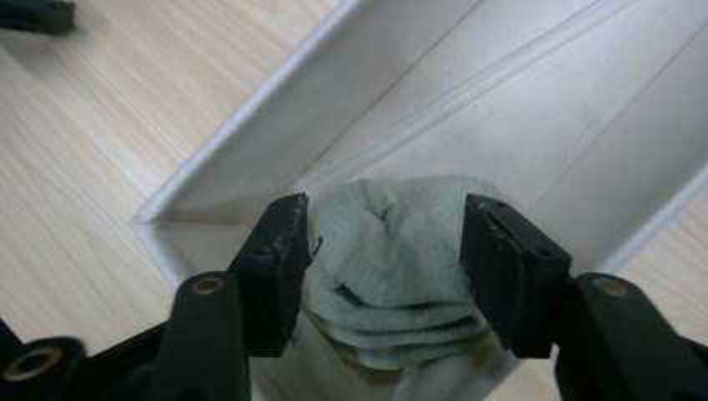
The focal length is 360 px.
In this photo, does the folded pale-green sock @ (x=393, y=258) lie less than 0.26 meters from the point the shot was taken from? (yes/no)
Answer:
yes
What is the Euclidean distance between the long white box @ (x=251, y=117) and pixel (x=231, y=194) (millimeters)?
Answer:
40 millimeters
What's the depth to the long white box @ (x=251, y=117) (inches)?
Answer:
4.1 inches
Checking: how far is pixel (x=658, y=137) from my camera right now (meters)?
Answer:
0.189 meters
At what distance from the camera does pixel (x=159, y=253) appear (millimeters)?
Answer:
96 millimeters
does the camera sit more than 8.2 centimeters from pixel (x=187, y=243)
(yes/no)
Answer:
yes
